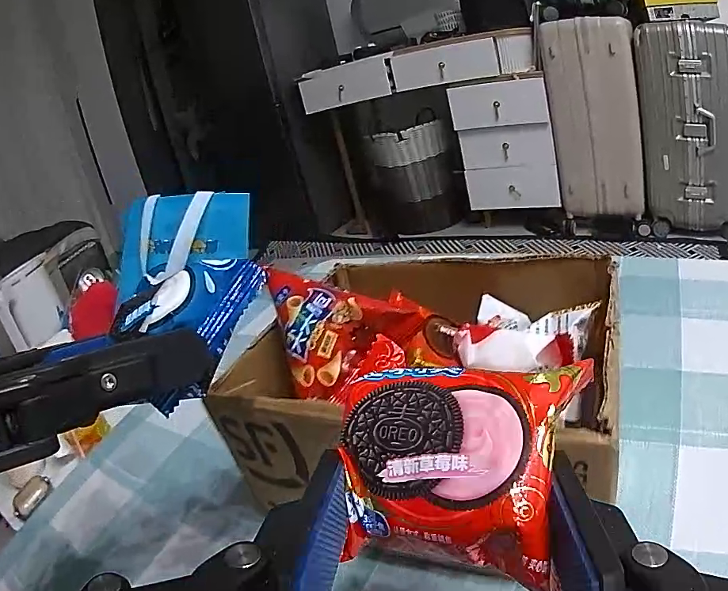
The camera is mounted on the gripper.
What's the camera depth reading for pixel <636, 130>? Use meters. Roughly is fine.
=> 1.5 metres.
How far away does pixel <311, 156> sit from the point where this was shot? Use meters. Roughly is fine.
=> 2.5 metres.
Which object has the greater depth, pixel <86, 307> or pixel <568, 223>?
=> Pixel <568, 223>.
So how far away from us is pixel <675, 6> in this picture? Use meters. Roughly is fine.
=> 1.3 metres.
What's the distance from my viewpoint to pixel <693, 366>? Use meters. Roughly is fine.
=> 0.3 metres.
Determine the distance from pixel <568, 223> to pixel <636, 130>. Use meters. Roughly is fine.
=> 0.5 metres.
